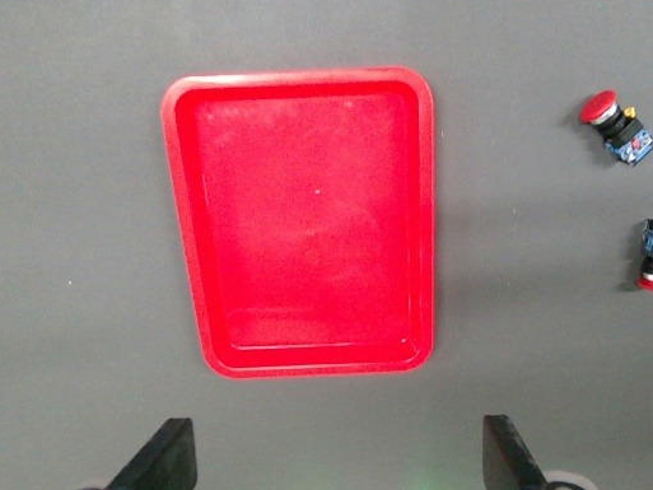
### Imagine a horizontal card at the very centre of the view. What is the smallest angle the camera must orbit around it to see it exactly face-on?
17°.

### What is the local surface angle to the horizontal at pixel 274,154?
1°.

